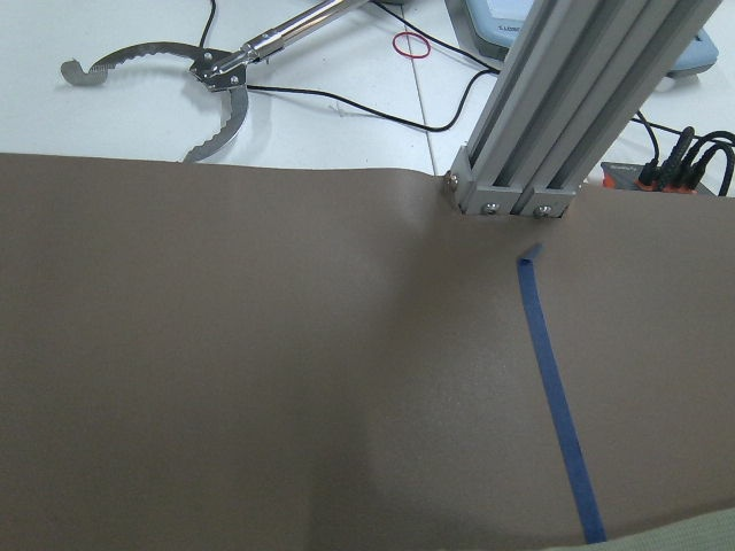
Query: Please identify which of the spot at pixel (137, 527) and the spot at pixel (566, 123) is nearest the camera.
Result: The spot at pixel (137, 527).
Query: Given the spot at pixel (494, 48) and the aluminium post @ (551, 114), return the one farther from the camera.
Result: The spot at pixel (494, 48).
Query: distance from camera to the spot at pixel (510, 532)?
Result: 0.223 meters.
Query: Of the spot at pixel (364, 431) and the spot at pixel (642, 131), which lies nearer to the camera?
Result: The spot at pixel (364, 431).
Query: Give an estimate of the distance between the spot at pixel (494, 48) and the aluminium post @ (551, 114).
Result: 0.385 meters.
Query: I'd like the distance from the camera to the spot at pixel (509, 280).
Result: 0.293 meters.
